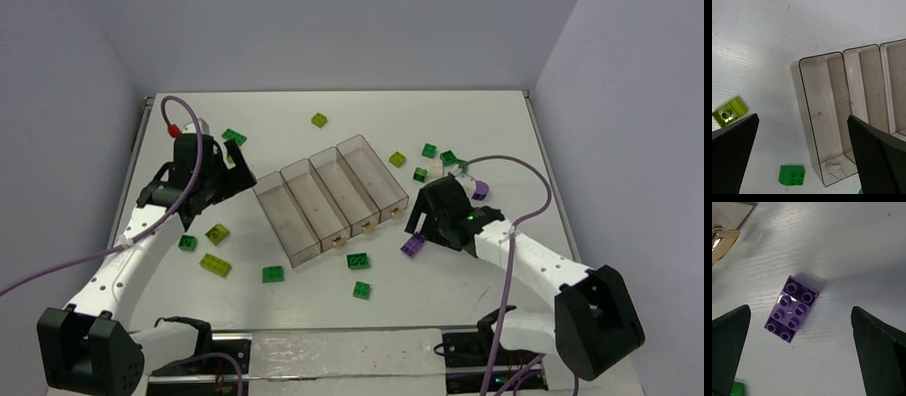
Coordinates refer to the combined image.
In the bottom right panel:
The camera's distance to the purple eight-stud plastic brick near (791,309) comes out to 187 mm.
